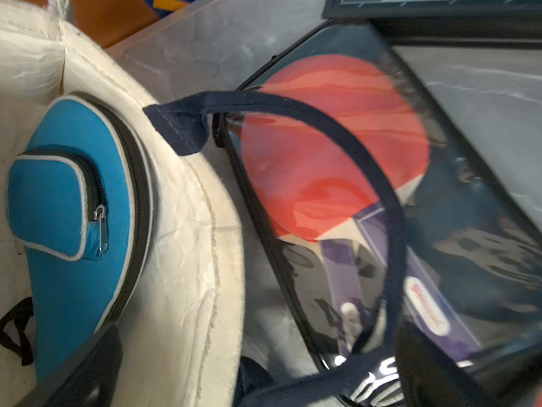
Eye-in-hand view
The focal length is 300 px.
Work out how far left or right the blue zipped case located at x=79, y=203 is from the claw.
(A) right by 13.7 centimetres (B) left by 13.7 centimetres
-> B
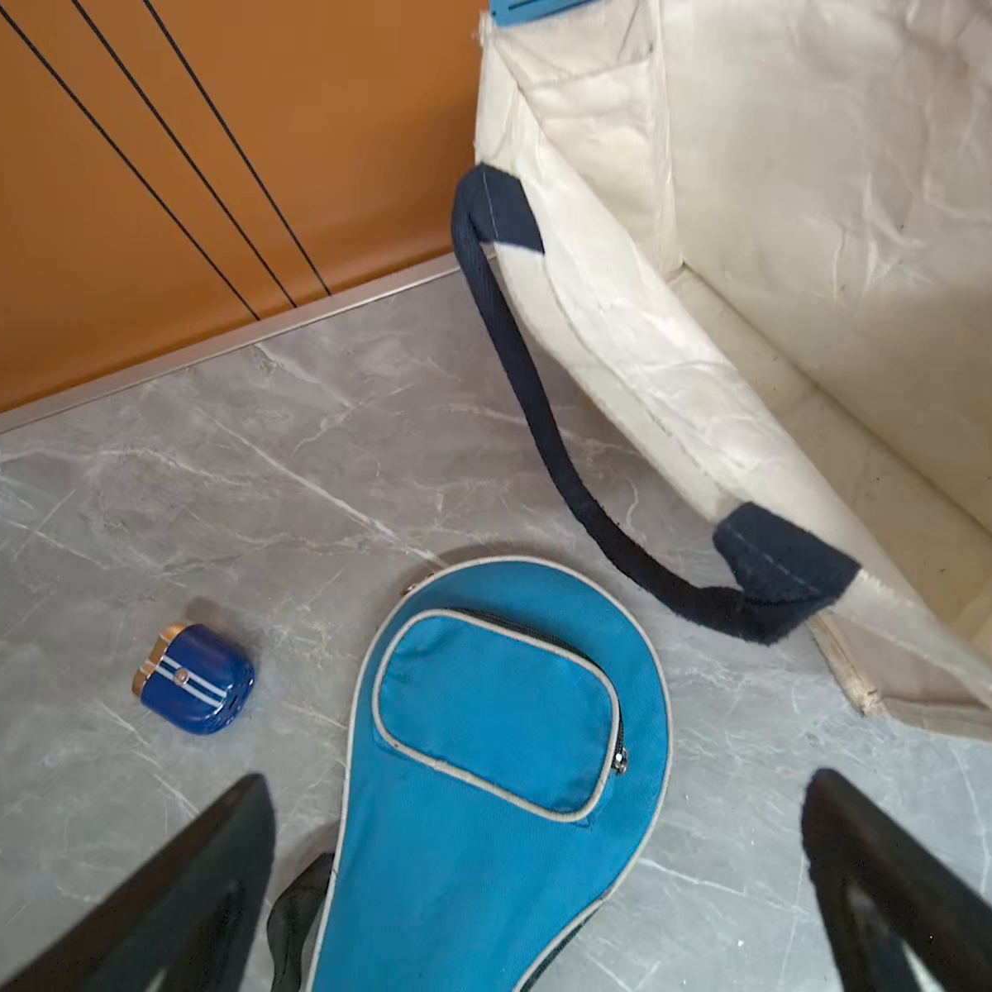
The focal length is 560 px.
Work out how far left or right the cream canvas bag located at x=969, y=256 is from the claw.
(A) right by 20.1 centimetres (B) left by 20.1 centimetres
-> A
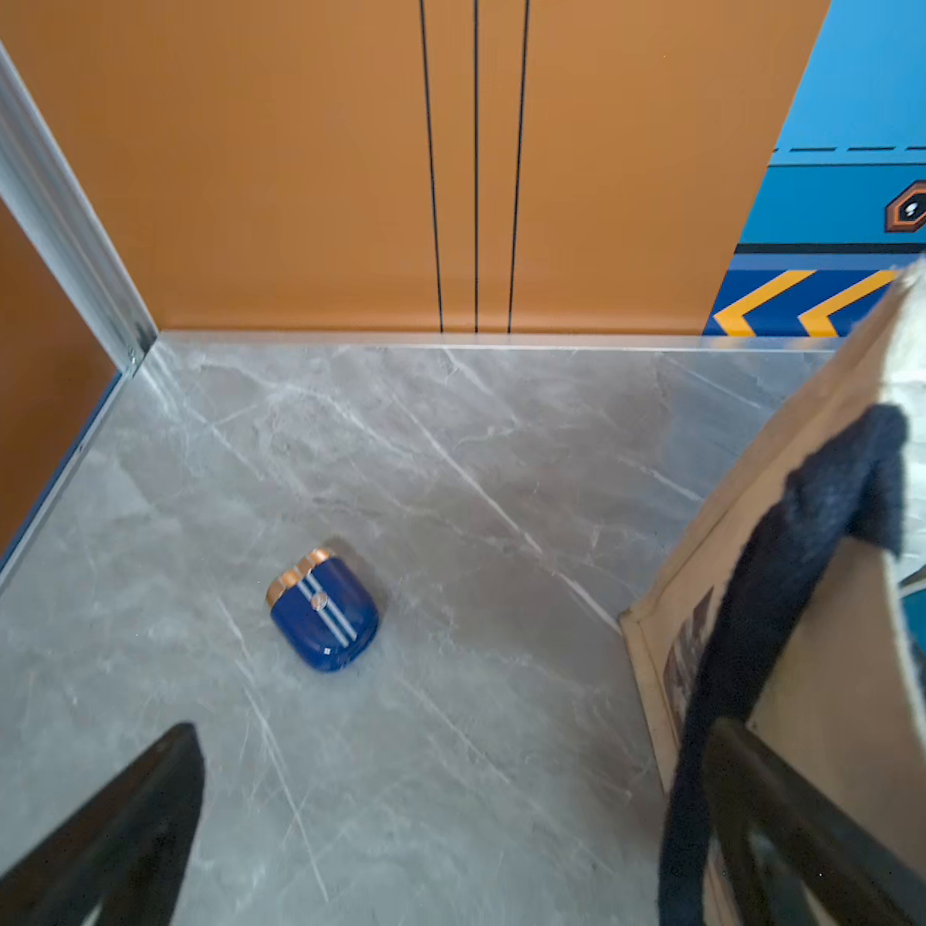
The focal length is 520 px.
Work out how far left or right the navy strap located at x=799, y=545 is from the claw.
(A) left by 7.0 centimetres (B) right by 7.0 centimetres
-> B
